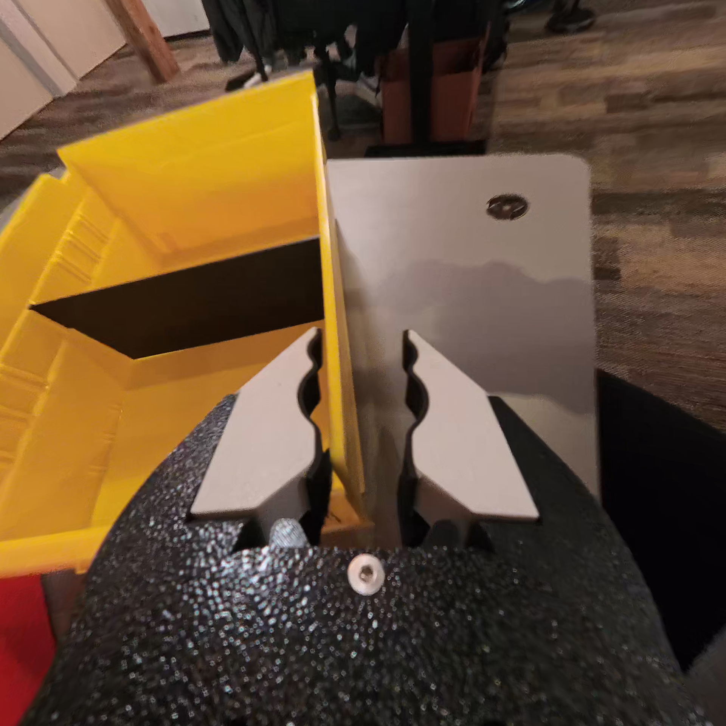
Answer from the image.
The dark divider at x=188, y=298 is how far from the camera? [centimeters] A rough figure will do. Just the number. 20
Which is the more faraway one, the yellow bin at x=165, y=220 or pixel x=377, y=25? pixel x=377, y=25
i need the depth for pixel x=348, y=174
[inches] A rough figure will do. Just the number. 13
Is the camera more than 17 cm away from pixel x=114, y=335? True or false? True
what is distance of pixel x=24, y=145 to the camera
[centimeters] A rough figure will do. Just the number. 250
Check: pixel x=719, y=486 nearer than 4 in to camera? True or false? False
